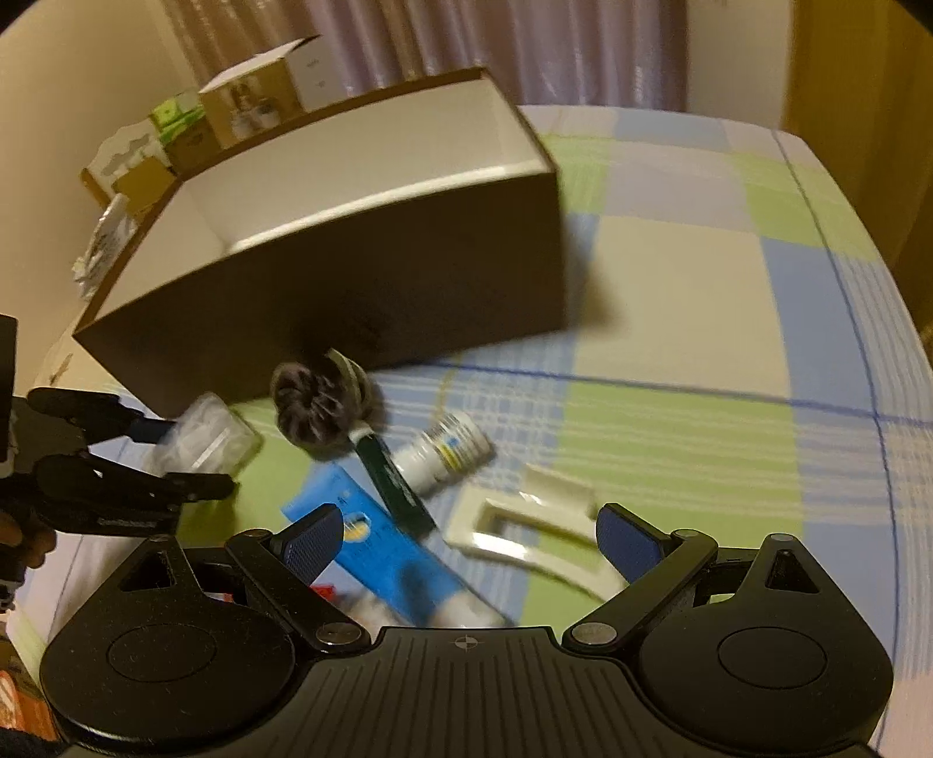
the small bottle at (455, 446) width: 1.2 inches
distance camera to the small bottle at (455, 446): 8.8 inches
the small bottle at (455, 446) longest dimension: 1.8 inches
